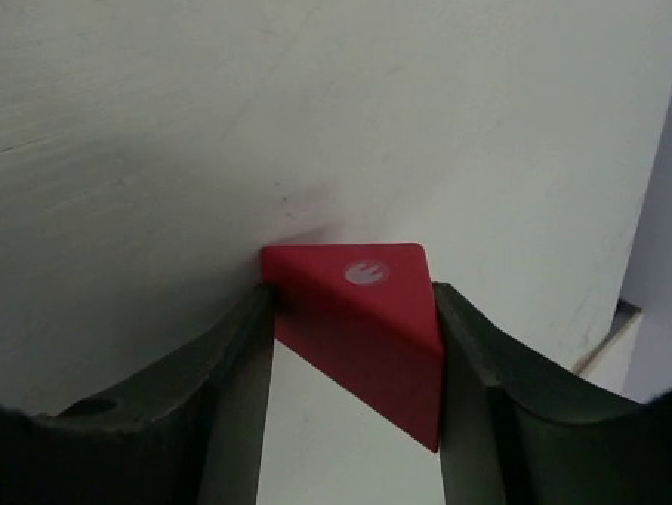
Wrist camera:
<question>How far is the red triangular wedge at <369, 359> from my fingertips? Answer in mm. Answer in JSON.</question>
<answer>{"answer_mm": 28}</answer>
